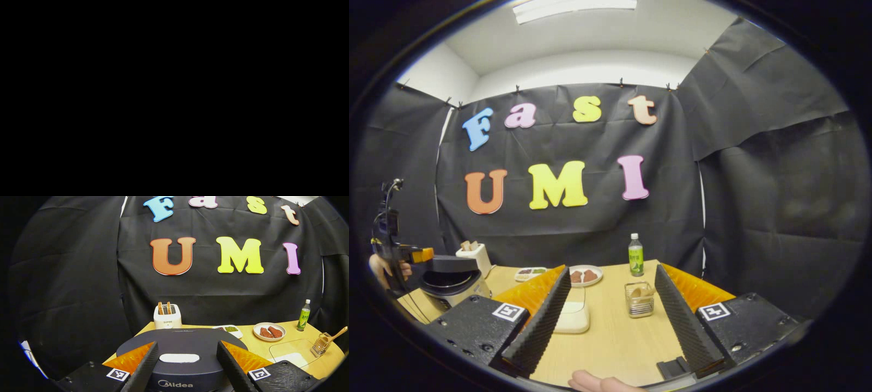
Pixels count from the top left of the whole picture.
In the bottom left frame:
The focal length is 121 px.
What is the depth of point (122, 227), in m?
0.72
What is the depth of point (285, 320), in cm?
79.4
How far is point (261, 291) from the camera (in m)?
0.80
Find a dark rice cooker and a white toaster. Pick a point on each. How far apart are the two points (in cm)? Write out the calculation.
Dark rice cooker: pixel (181, 376), depth ≈ 9.8 cm
White toaster: pixel (167, 317), depth ≈ 50.2 cm
Offset in the image plane ≈ 9.7 cm
Depth offset = 50.2 − 9.8 = 40.4 cm
Straight-line distance = √(offset in the image plane² + depth offset²) = √(9.7² + 40.4²) = 41.5 cm
